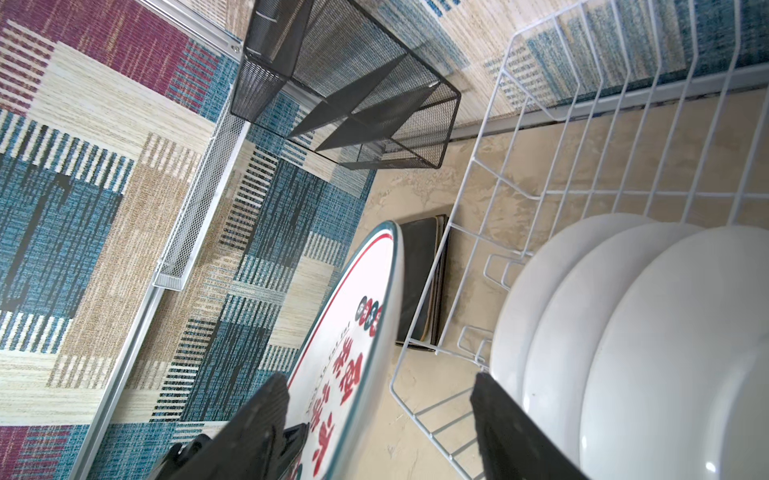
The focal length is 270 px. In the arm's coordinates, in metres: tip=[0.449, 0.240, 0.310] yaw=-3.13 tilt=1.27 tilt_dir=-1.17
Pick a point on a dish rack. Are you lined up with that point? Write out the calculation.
Dish rack: pixel (596, 99)
Where the gripper would land if it went straight down: (529, 407)
Offset right in the picture ≈ 0.118 m
Offset up in the picture ≈ 0.321 m
Picture right, in the arm's axes = (cos(yaw), sin(yaw)) = (cos(-3.13), sin(-3.13)) = (-1.000, -0.012)
Picture up, in the arm's axes = (-sin(yaw), cos(yaw)) = (0.012, -1.000)
Move = offset right × picture right + offset up × picture up = 0.118 × (-1.000, -0.012) + 0.321 × (0.012, -1.000) = (-0.114, -0.322) m
New position = tip + move = (0.449, 0.240) + (-0.114, -0.322) = (0.335, -0.082) m
Length of the move = √((-0.114)² + (-0.322)²) = 0.342 m
Lined up (within 0.02 m)? 0.342 ≥ 0.02, so no
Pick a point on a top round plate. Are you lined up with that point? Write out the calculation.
Top round plate: pixel (535, 285)
Where the gripper would land if it went straight down: (529, 407)
Offset right in the picture ≈ 0.026 m
Offset up in the picture ≈ 0.060 m
Picture right, in the arm's axes = (cos(yaw), sin(yaw)) = (cos(-3.13), sin(-3.13)) = (-1.000, -0.012)
Picture up, in the arm's axes = (-sin(yaw), cos(yaw)) = (0.012, -1.000)
Move = offset right × picture right + offset up × picture up = 0.026 × (-1.000, -0.012) + 0.060 × (0.012, -1.000) = (-0.025, -0.060) m
New position = tip + move = (0.449, 0.240) + (-0.025, -0.060) = (0.424, 0.180) m
Length of the move = √((-0.025)² + (-0.060)²) = 0.065 m
Lined up (within 0.02 m)? 0.065 ≥ 0.02, so no
